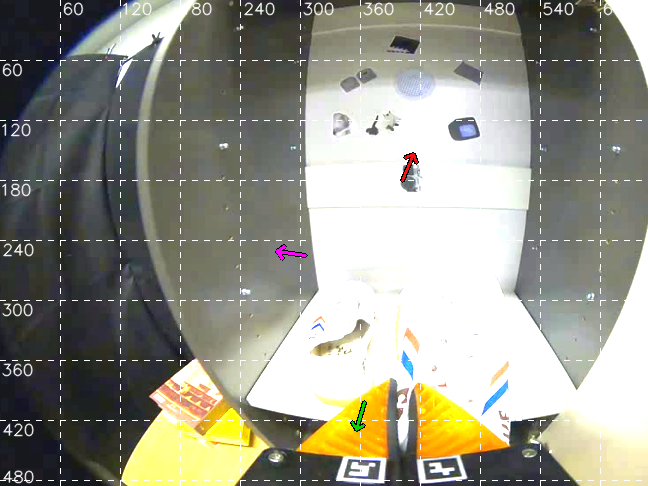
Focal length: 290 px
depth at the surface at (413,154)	392mm
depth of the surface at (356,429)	88mm
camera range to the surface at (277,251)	375mm
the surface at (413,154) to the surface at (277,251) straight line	248mm
